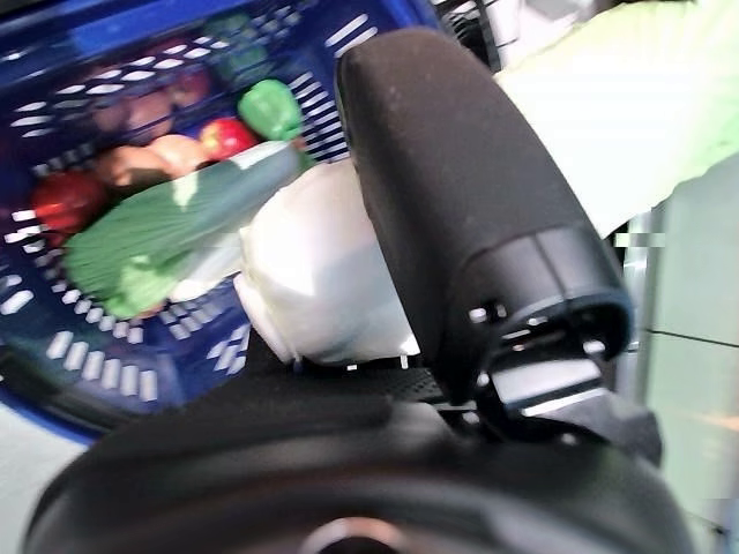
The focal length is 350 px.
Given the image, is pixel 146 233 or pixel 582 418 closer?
pixel 582 418

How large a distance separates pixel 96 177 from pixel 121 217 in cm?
5.6

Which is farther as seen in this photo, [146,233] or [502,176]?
[146,233]

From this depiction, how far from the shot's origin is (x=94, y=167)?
0.350m

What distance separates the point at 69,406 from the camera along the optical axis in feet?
0.700

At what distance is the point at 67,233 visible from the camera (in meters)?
0.339

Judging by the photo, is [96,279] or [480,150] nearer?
[480,150]

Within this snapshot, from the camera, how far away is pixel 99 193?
0.353 m

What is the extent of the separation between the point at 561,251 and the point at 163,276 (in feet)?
1.343

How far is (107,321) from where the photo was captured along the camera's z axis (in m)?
0.339

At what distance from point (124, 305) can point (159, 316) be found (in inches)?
1.63

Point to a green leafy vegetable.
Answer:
[163,224]

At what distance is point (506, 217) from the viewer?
2.13 inches

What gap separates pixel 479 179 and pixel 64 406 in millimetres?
271

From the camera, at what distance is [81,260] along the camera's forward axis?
1.064 ft

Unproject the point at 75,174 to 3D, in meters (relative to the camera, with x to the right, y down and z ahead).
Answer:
(-0.279, -0.092, 0.340)

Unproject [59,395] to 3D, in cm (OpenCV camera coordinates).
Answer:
(-18.6, 7.6, 21.3)

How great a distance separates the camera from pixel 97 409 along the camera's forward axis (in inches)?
8.75
